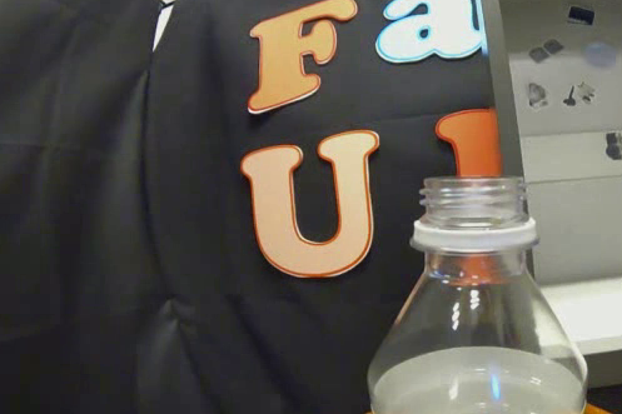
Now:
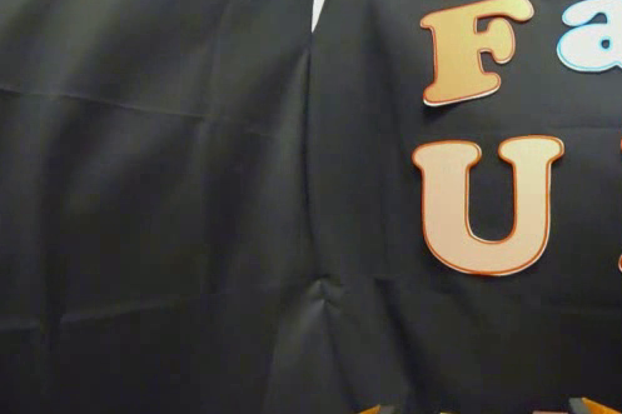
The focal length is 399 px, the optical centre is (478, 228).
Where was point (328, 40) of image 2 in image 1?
[166, 58]
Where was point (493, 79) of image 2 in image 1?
[313, 80]
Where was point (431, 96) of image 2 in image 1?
[254, 104]
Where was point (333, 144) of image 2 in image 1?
[171, 161]
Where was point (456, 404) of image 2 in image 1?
[319, 412]
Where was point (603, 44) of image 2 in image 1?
[422, 34]
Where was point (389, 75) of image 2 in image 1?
[221, 87]
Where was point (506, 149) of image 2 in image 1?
[325, 148]
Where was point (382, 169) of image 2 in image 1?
[217, 181]
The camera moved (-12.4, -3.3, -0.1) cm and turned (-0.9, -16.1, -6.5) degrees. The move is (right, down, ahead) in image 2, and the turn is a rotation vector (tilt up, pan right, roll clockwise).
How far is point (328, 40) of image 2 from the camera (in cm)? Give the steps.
Match in image 1: (166, 58)
Lens distortion: too large to triangulate
Depth ≈ 89.6 cm
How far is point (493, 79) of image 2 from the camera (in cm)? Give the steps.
Match in image 1: (313, 80)
Lens distortion: too large to triangulate
Depth ≈ 80.2 cm
